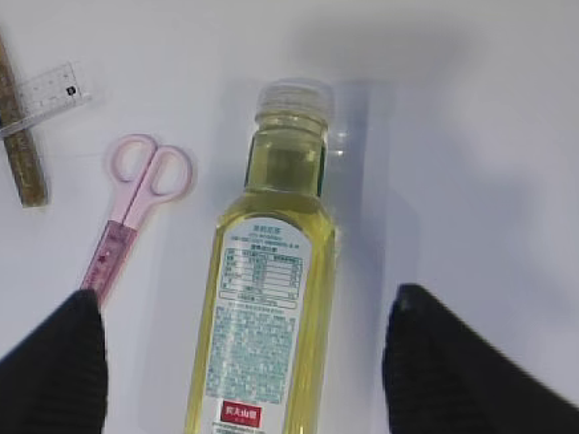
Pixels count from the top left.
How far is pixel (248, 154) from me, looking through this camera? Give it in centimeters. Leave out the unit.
34.6
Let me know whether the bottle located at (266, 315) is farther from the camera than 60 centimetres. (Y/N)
N.
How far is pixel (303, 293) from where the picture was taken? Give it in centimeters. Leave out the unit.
30.7
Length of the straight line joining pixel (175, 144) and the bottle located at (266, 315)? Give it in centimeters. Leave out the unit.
13.6
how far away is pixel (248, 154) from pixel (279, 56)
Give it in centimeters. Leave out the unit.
8.0
